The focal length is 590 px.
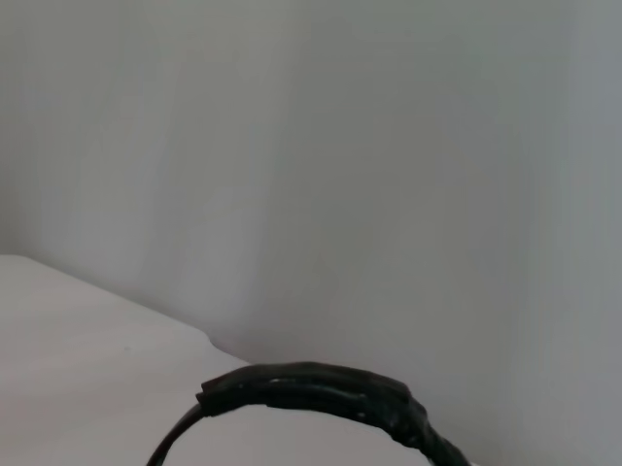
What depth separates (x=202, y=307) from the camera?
2.106 ft

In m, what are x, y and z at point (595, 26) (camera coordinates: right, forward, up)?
(0.186, 0.399, 0.140)

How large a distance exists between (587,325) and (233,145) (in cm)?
36.1

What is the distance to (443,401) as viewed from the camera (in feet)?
1.60

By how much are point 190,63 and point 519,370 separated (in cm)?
43.4

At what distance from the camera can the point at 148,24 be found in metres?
0.65

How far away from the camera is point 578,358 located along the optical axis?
1.396 feet

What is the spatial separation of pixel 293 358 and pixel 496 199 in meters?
0.25

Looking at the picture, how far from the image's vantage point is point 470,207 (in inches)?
18.07

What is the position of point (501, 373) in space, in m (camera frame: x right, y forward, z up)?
(0.142, 0.459, -0.108)

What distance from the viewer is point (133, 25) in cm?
65.9

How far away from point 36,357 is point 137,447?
172mm

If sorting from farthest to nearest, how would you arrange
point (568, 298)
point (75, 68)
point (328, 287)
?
point (75, 68) → point (328, 287) → point (568, 298)

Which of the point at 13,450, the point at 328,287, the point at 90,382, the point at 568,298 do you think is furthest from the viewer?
the point at 328,287

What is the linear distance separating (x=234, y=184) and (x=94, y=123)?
0.764 ft

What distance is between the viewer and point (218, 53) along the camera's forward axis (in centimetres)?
59.4

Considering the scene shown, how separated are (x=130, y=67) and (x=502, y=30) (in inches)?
16.53

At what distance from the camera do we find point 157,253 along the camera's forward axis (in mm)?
676

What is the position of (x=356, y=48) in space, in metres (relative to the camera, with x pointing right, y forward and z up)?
(0.033, 0.504, 0.159)

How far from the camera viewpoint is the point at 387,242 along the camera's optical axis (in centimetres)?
50.4

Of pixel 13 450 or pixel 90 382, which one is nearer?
pixel 13 450

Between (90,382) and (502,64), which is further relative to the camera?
(90,382)

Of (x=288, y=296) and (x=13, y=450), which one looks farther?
(x=288, y=296)
